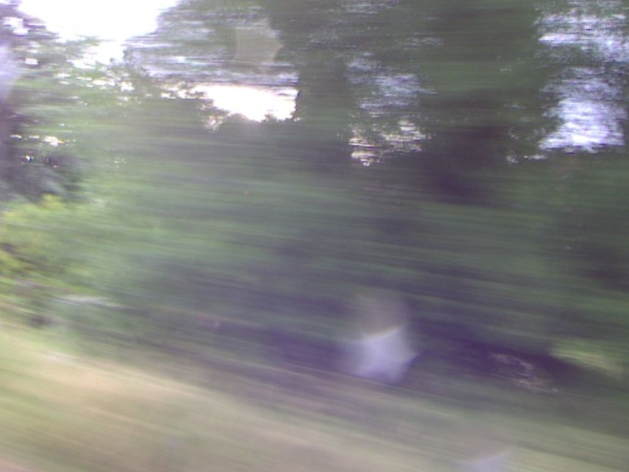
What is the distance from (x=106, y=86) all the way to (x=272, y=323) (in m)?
2.71

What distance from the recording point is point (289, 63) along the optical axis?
4.94 meters

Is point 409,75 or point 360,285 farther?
point 360,285

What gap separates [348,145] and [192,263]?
4.89ft

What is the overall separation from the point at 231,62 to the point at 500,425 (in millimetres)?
2711

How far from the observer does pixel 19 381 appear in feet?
16.3

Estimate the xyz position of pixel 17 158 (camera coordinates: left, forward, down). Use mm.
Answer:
(11049, 29427, -2776)

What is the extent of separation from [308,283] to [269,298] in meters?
0.29

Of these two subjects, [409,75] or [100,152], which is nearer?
[409,75]

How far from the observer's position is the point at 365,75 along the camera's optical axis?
4.94 meters

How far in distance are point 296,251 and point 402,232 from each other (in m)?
0.77

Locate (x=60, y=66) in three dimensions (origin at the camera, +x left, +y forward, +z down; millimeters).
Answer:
(2160, 6809, -1392)

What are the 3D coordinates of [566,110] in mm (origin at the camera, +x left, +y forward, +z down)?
(-1626, 5665, -788)

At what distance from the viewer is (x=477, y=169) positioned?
271 inches

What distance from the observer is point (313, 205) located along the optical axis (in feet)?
15.8

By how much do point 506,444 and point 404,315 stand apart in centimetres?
94

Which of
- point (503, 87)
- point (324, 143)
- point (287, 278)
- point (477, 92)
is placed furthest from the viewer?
point (324, 143)

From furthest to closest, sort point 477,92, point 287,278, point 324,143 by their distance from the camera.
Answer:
point 324,143
point 287,278
point 477,92

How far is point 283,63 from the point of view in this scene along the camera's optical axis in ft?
16.3

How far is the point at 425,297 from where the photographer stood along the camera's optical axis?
5760 mm

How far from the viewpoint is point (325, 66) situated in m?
4.87

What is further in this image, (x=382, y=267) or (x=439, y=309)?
(x=439, y=309)

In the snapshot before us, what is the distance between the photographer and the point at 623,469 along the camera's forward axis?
4249mm
